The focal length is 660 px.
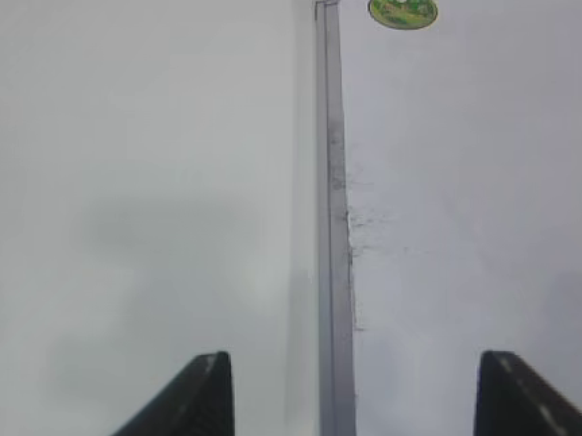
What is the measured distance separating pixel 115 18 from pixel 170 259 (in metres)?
0.240

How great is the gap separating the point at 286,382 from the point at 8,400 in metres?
0.135

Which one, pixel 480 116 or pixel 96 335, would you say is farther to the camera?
pixel 480 116

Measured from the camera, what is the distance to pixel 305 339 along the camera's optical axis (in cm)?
35.4

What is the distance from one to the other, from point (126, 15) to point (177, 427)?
49.6cm

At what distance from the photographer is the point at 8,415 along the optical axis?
33.3cm

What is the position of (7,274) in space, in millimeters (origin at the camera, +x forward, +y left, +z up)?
(385, 157, -32)

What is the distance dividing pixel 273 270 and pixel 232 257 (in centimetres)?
2.6

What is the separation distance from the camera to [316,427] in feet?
1.057

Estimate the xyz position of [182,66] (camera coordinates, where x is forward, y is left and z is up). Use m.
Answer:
(0.498, 0.079, 0.111)

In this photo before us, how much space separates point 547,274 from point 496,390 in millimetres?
297

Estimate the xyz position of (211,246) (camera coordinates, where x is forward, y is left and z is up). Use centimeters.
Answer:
(39.5, 4.7, -1.7)

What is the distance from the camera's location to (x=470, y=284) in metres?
0.372

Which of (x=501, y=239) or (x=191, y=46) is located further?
(x=191, y=46)

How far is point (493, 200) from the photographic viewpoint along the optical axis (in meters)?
0.411

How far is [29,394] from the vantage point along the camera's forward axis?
13.37 inches

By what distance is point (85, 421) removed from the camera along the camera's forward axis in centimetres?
33.0

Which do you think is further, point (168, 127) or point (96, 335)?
point (168, 127)

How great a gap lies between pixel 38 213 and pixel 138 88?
122mm

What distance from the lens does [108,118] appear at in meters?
0.464

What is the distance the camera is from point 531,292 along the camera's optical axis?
0.367 meters
